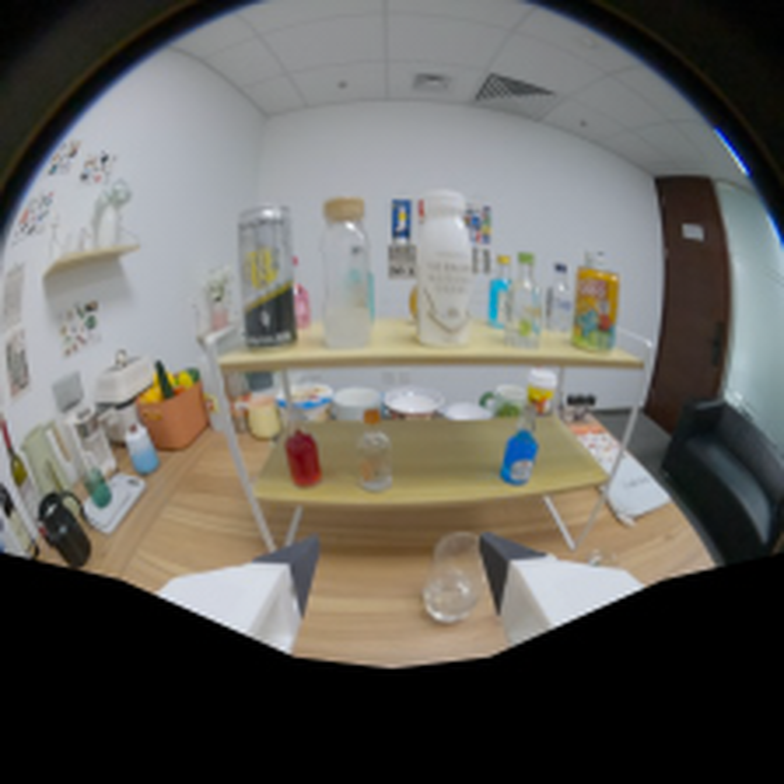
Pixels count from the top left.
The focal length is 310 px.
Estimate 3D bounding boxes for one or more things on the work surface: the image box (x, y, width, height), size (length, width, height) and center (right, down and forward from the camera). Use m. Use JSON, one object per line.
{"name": "clear glass cup", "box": [424, 532, 62, 91], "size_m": [0.070, 0.067, 0.132], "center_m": [0.072, 0.235, 0.306]}

